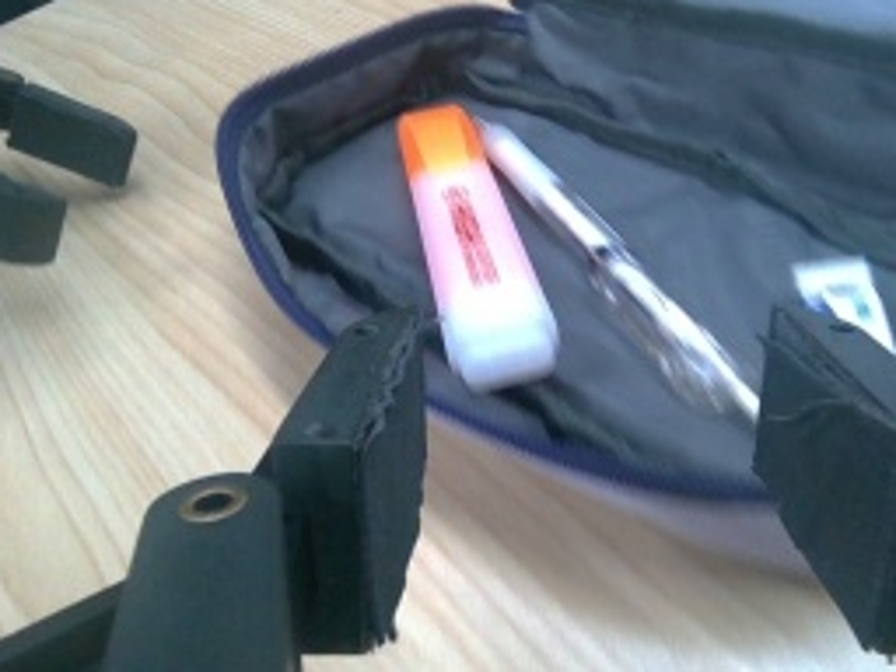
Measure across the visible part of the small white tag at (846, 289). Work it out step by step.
Physical size ≈ 2.4 cm
Opposite edges: (798, 263), (888, 312)
Size in the image = √((888 − 798)² + (312 − 263)²) = 102 px
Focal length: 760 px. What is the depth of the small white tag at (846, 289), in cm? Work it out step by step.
Depth = focal length × physical size / size in the image = 760 × 2.4 / 102 = 17.9 cm
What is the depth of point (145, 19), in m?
0.394
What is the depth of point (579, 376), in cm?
18.4
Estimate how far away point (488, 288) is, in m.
0.178
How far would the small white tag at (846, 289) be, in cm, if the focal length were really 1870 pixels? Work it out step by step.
Depth = focal length × physical size / size in the image = 1870 × 2.4 / 102 = 44.0 cm
